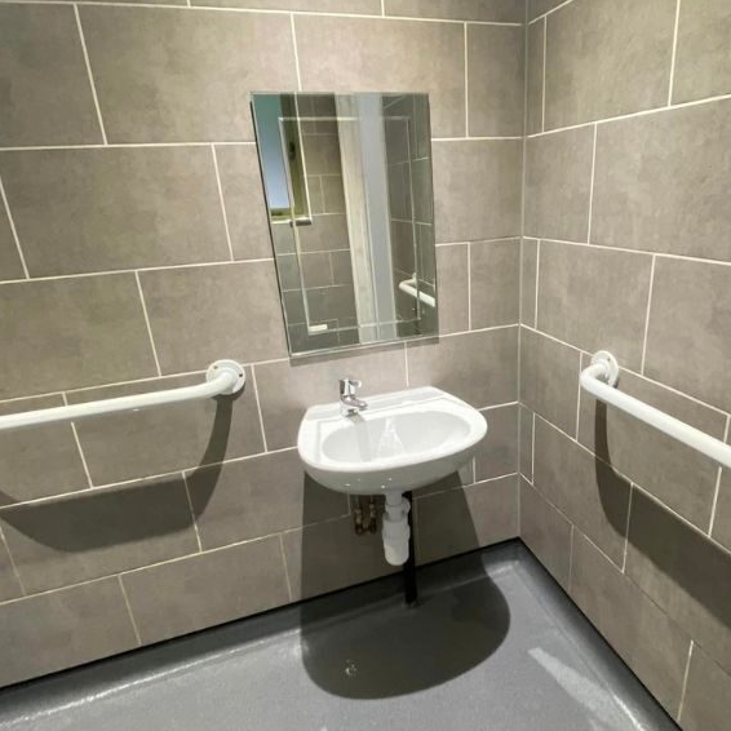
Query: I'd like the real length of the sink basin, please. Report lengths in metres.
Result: 0.53
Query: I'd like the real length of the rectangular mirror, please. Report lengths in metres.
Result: 0.69
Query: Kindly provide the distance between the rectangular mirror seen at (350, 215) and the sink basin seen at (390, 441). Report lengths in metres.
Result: 0.65
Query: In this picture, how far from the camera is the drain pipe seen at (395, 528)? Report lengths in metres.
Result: 1.73
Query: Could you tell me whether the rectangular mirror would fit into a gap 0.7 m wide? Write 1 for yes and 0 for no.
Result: 1
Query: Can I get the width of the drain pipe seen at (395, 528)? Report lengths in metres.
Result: 0.07
